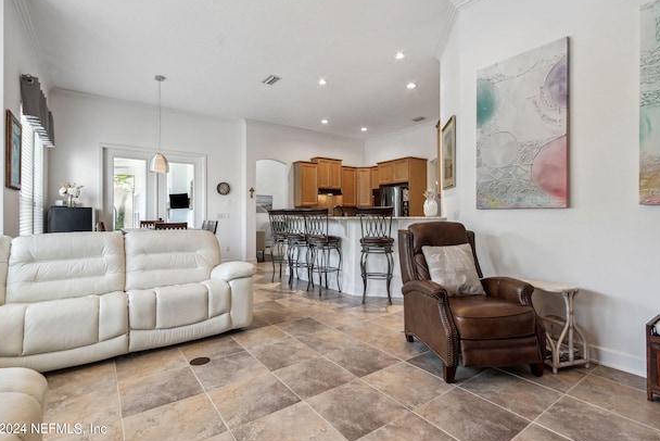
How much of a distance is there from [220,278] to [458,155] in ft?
8.97

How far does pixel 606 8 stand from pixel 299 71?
140 inches

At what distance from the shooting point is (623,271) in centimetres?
228

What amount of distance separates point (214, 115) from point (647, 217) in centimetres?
693

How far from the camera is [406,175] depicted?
24.2 feet

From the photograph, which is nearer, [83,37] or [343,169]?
[83,37]

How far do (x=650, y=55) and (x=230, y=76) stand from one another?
478cm

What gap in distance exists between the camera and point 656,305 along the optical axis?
2.15 meters

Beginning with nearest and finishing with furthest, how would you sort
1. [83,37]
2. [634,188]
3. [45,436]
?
[45,436]
[634,188]
[83,37]

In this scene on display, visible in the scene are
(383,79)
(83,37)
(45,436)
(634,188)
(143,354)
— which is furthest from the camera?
(383,79)

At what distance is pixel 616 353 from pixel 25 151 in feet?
20.2

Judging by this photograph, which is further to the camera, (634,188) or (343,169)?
(343,169)

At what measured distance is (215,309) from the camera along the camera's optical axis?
9.52 ft

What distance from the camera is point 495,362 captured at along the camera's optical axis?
2.11 metres

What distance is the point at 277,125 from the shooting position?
7.52 metres

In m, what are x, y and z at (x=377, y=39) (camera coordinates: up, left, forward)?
(2.21, -0.58, 3.92)

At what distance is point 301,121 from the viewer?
7.26 metres

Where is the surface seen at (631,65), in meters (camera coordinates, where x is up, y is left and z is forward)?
(1.07, -2.09, 2.21)

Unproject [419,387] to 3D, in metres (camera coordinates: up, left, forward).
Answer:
(-1.08, -0.58, 2.10)

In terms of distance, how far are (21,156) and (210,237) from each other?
84.5 inches

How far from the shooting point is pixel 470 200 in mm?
3283

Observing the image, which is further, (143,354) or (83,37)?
(83,37)

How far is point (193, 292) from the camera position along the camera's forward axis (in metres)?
2.80
